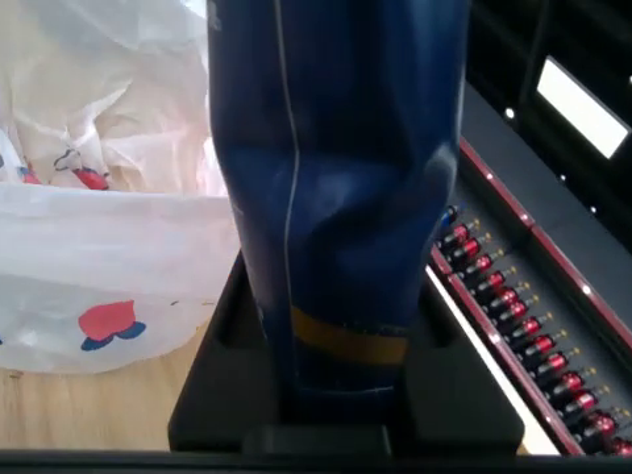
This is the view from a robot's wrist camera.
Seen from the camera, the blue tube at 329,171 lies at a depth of five centimetres.
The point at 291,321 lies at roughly seven centimetres from the camera.
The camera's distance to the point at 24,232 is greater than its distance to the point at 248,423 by four centimetres.
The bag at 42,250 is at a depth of eleven centimetres.
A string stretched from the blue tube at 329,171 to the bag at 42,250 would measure ten centimetres.
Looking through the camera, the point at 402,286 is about six centimetres away.
